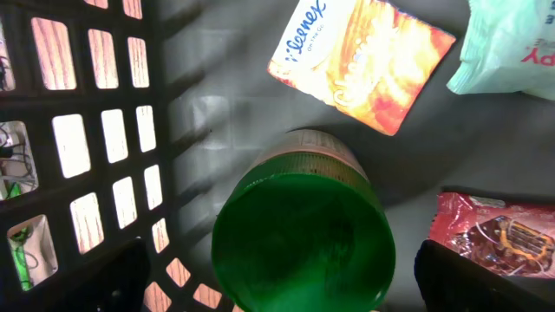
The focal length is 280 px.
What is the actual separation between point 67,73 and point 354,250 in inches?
5.04

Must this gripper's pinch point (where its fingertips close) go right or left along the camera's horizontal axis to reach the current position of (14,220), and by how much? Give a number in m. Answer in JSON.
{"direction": "left", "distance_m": 0.089}

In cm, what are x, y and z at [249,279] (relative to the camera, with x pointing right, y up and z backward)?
(-1.1, -4.5, -10.3)

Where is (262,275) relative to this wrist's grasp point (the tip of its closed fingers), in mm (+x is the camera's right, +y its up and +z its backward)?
(-5, -9, -7)

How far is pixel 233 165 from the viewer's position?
7.21 inches

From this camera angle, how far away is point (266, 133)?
0.175 metres

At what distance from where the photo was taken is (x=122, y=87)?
13.7 centimetres

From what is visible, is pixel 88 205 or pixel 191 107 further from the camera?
pixel 191 107

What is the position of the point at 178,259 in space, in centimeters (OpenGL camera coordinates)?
(-6.6, -6.8, -18.3)

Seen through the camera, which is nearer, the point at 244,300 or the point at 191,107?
the point at 244,300

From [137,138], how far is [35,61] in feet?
0.188

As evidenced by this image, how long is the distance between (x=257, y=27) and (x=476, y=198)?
0.524ft

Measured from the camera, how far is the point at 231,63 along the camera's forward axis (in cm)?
16.7

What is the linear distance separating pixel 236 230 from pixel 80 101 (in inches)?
3.36

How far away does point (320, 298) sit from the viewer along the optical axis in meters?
0.101

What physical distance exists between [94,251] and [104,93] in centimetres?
7.3

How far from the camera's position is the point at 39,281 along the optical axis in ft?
0.342

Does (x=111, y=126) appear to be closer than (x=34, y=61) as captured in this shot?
No

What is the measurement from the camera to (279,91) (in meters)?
0.167

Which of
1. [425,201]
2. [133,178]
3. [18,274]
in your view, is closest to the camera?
[18,274]

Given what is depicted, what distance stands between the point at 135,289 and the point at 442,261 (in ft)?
0.306

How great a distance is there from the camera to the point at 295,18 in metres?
0.127

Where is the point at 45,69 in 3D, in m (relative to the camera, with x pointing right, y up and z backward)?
(-0.086, 0.032, -0.102)

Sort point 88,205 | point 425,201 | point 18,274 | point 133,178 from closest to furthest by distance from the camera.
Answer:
point 18,274 < point 88,205 < point 133,178 < point 425,201

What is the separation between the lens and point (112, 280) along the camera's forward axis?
7.7 cm

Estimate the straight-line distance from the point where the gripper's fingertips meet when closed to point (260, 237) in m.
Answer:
0.008

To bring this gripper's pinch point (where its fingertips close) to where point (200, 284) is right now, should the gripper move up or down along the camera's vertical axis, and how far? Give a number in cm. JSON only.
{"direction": "down", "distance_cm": 5.2}
